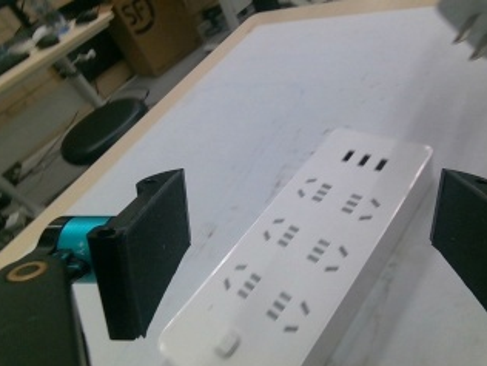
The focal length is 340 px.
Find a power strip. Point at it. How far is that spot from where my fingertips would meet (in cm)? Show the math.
Where the fingertips would meet: at (309, 207), depth ≈ 11.4 cm
Power strip: at (265, 317), depth ≈ 19.4 cm
Forward = object depth − fingertip depth = 19.4 − 11.4 = 8.0 cm
Right of the fingertips ≈ -1.8 cm
Down from the fingertips ≈ 6.9 cm
Total distance = √(forward² + right² + down²) = √(8.0² + (-1.8)² + 6.9²) = 10.7 cm
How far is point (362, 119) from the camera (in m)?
0.339
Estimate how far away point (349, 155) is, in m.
0.265
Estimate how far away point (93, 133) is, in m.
1.085
